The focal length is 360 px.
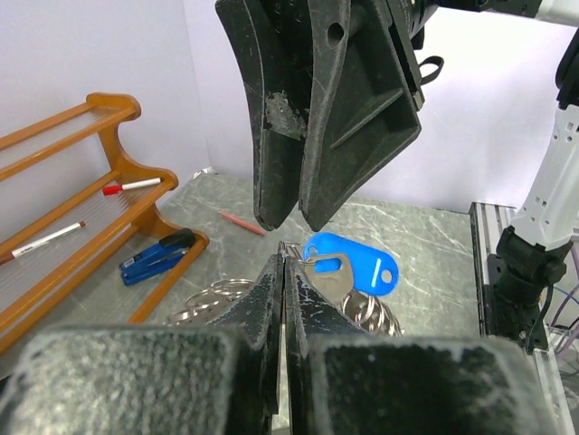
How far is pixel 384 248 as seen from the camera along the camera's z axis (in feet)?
2.380

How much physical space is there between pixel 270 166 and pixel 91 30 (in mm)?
633

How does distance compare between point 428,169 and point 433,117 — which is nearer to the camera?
point 433,117

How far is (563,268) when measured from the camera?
50.8cm

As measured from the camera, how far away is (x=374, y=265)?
162 mm

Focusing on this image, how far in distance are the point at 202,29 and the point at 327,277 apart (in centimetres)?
84.5

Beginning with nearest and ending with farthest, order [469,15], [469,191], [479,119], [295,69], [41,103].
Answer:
[295,69], [41,103], [469,15], [479,119], [469,191]

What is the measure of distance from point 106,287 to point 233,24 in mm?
618

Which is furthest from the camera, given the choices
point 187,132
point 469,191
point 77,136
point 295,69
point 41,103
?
point 187,132

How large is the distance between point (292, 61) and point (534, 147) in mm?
746

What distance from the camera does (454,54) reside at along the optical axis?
68.1 centimetres

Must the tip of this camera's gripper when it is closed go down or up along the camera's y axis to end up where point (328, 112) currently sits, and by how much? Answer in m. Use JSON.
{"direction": "up", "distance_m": 0.064}

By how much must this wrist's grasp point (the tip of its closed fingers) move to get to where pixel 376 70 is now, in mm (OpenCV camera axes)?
(40, -89, 17)

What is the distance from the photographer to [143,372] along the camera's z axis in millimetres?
32

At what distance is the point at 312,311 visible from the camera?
0.089 m

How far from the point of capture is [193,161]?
982mm

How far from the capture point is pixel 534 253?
49.9cm

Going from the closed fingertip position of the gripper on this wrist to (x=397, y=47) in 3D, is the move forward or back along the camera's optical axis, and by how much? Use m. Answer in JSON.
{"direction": "forward", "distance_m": 0.020}

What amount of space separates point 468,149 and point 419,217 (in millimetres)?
181

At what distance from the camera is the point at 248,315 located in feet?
0.281

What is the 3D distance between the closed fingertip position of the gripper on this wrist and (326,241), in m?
0.024

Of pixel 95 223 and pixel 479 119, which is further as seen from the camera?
pixel 479 119

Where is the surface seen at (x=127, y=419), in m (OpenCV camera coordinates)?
(-0.014, 0.017, 0.030)

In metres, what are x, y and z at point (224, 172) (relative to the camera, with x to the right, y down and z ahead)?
(-0.189, -0.140, 1.052)

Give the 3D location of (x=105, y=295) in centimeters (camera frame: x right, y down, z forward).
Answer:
(-33.6, 13.9, 64.5)

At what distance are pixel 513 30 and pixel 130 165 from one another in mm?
743
